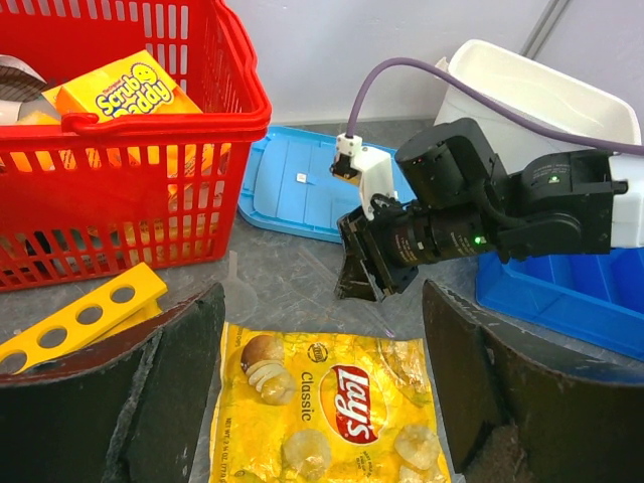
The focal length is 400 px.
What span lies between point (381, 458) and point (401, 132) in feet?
2.074

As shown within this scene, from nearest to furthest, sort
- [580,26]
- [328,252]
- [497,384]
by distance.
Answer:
[497,384], [328,252], [580,26]

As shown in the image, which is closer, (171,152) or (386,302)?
(171,152)

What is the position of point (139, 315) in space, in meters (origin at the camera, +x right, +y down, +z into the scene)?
(-0.202, 0.078, 0.420)

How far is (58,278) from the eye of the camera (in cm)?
43.9

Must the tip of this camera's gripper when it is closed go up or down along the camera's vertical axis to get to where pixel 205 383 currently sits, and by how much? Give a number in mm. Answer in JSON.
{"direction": "down", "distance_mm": 26}

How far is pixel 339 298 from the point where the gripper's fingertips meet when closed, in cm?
33.8

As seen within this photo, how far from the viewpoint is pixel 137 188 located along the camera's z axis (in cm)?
36.5

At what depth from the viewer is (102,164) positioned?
0.329 metres

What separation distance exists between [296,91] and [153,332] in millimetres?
714

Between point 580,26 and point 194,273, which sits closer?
point 194,273

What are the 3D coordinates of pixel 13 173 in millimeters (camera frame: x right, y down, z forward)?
(-247, -54, 306)

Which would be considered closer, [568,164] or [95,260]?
[568,164]

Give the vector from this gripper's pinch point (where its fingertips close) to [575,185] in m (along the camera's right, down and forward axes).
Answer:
(0.184, -0.062, 0.138)

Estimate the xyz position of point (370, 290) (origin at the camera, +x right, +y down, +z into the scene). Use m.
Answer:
(0.048, 0.053, 0.441)

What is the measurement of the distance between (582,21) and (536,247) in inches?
29.11

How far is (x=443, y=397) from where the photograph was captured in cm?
12.5

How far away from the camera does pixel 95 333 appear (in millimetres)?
341

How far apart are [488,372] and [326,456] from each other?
339 mm

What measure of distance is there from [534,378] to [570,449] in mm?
12

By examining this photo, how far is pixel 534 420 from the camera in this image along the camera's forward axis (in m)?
0.070

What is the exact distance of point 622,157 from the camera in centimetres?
29.0

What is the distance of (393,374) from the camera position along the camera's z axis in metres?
0.462

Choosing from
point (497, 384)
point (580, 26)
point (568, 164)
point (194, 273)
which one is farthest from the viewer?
point (580, 26)

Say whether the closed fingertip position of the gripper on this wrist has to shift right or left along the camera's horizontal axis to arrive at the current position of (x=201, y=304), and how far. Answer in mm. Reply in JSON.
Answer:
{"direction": "left", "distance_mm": 37}

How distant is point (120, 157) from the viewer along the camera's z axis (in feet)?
1.086

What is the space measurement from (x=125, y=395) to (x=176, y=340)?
0.026 meters
